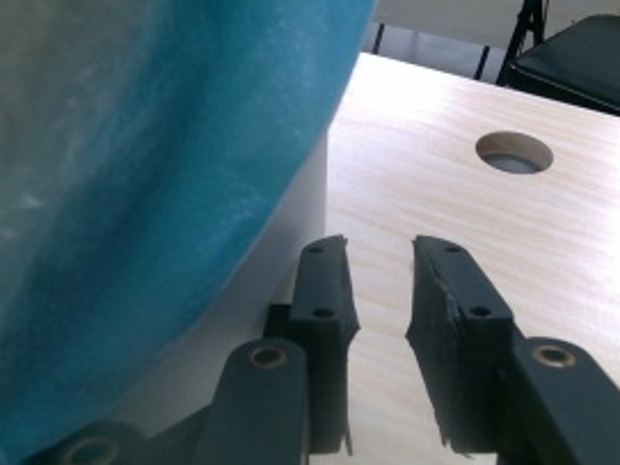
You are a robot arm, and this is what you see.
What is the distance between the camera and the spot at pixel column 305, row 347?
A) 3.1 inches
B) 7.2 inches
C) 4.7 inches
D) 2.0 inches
A) 3.1 inches
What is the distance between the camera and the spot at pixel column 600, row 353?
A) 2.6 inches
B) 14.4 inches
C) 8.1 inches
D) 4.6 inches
C) 8.1 inches
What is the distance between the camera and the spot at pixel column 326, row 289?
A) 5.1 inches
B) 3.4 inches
B) 3.4 inches
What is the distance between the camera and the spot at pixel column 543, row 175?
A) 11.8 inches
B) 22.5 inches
A) 11.8 inches
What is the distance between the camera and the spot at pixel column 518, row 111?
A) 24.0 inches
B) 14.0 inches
B) 14.0 inches
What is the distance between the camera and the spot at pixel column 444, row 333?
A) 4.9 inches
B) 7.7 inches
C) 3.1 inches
C) 3.1 inches
